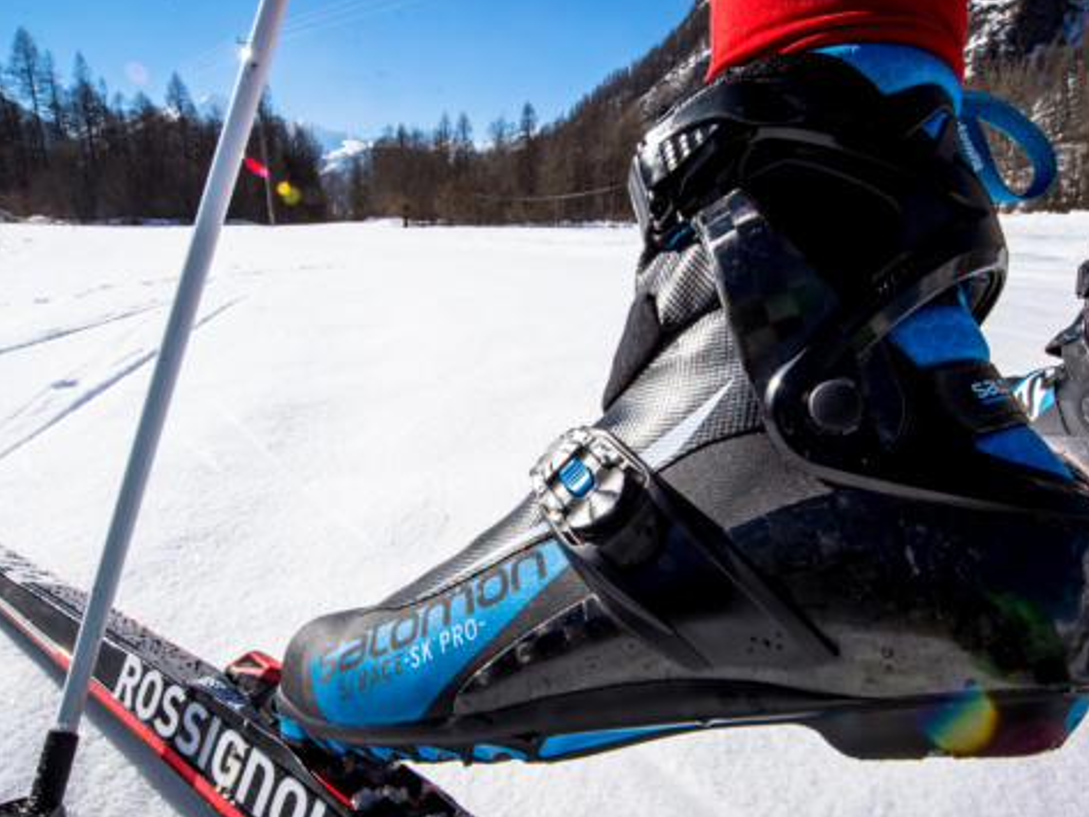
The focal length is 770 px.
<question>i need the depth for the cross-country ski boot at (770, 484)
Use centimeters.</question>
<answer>26.6 cm.</answer>
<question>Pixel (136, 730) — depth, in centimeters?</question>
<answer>40.0 cm.</answer>
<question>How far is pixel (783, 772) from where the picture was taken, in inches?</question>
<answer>15.1 in.</answer>
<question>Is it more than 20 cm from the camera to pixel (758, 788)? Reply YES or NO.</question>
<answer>YES.</answer>
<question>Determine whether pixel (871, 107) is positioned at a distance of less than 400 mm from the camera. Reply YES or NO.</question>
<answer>YES.</answer>
